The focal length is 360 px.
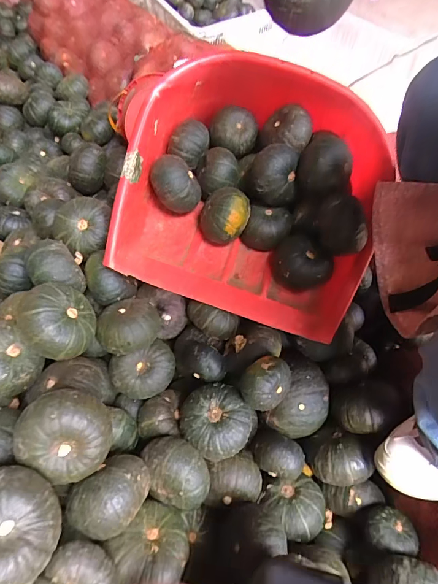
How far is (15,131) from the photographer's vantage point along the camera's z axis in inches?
43.12

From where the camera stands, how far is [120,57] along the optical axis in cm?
130.3

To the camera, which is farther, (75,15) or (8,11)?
(8,11)

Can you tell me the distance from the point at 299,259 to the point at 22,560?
54.1 cm

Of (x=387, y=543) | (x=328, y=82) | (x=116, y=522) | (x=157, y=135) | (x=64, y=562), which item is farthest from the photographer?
(x=157, y=135)

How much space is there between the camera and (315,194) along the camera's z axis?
620mm

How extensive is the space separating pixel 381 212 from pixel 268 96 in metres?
0.34

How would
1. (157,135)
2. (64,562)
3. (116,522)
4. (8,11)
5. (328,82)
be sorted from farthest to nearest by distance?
(8,11) > (157,135) > (328,82) > (116,522) > (64,562)

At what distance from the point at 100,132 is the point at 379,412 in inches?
39.73

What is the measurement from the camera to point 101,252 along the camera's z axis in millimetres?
635

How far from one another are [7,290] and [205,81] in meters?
0.52

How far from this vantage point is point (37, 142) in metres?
1.13

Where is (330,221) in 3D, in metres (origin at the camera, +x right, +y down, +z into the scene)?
(0.181, -0.115, 0.591)

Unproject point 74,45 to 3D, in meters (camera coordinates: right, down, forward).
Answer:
(-0.553, -0.946, 1.394)

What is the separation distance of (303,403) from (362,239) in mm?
283

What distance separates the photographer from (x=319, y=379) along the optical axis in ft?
2.05

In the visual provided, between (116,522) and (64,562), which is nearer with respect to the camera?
(64,562)

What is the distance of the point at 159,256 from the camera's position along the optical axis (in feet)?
2.15

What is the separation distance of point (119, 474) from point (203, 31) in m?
1.44

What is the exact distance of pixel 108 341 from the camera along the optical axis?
0.57m

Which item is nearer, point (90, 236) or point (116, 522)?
point (116, 522)

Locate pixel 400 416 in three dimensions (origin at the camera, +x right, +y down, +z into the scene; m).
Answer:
(0.279, 0.192, 0.561)

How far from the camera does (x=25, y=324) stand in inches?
19.72
